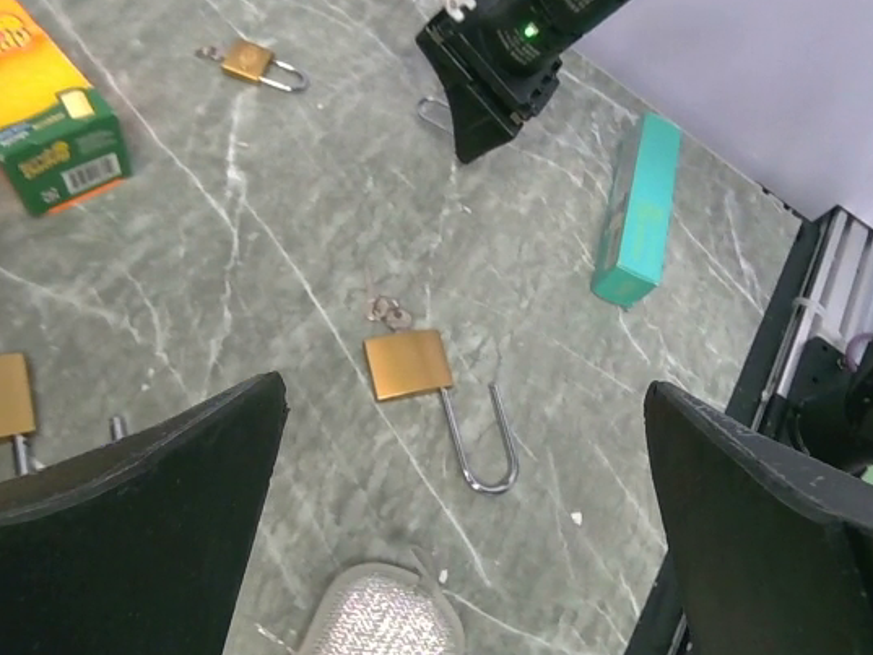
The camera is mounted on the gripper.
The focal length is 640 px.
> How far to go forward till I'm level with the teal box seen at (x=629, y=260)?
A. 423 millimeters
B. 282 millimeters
B
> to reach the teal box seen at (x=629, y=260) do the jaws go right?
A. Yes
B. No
A
